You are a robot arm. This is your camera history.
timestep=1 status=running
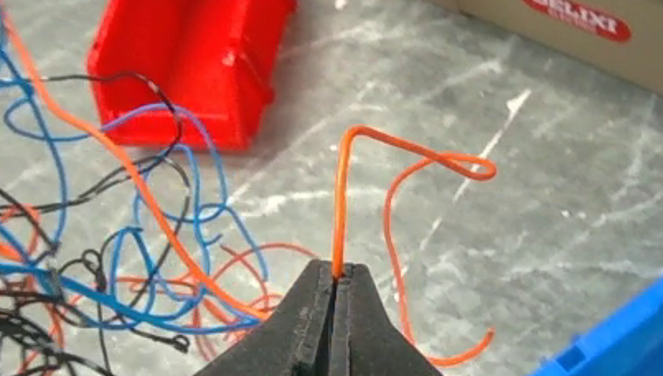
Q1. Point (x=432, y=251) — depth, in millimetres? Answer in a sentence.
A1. The depth is 478 millimeters.

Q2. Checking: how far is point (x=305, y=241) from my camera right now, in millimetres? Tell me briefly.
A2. Around 508 millimeters.

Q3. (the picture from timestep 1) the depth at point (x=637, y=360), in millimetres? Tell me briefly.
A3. About 397 millimeters from the camera.

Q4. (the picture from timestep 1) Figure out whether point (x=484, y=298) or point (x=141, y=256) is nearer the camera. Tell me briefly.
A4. point (x=484, y=298)

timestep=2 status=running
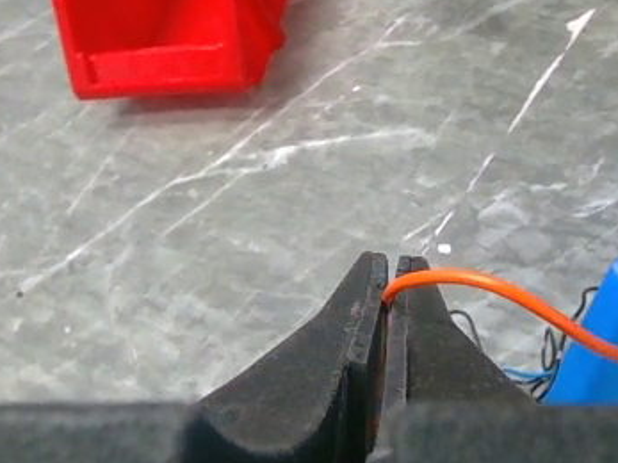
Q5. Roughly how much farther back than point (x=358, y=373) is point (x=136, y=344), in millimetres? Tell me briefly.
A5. Looks like 332 millimeters.

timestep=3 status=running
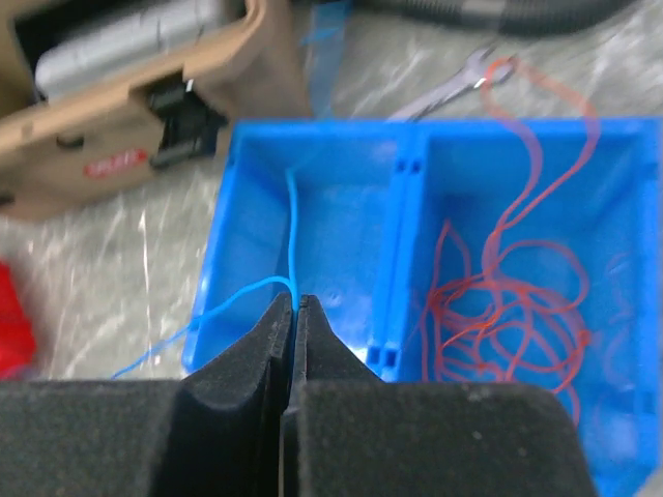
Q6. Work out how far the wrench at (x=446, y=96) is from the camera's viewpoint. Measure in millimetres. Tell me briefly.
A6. Roughly 448 millimeters.

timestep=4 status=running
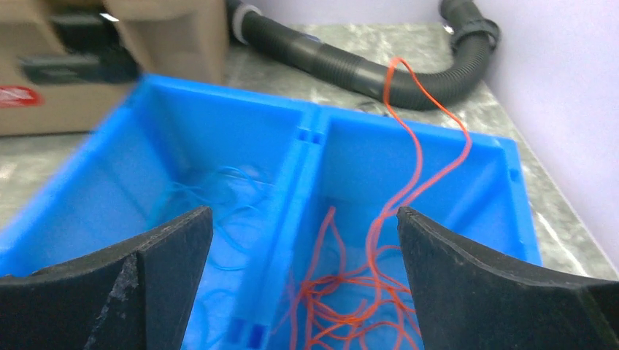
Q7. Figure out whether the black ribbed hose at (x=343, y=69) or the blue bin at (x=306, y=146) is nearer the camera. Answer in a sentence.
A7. The blue bin sits closer.

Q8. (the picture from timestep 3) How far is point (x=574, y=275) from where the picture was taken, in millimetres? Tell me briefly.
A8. About 373 millimeters.

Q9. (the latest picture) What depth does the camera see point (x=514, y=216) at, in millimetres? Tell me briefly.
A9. Close to 200 millimeters.

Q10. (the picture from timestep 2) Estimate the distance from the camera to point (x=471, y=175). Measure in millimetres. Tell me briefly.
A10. Somewhere near 400 millimeters.

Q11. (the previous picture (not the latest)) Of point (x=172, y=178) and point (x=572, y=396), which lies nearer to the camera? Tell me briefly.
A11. Point (x=572, y=396), I think.

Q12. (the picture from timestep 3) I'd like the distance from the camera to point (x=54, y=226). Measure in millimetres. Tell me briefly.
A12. Roughly 564 millimeters.

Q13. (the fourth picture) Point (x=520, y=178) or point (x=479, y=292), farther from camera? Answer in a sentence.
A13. Point (x=520, y=178) is further.

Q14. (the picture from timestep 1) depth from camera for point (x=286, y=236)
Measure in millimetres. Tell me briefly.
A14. Looks like 515 millimeters.

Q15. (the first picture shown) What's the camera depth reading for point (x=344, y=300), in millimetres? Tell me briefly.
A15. Estimated at 115 millimeters.

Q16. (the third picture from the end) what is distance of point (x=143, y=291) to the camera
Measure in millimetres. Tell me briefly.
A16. Approximately 437 millimeters.

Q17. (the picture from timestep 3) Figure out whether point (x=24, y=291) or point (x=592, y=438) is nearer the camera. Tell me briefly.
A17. Going with point (x=592, y=438).

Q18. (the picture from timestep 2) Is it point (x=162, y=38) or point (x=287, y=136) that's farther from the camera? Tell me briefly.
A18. Point (x=162, y=38).

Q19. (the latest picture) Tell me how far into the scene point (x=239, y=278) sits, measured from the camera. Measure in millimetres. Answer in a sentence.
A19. It's 276 millimeters away.

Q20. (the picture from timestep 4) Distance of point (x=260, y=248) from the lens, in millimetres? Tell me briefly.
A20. Depth: 178 millimeters.

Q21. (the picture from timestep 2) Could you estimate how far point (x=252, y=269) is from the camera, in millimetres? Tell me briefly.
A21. 419 millimeters.

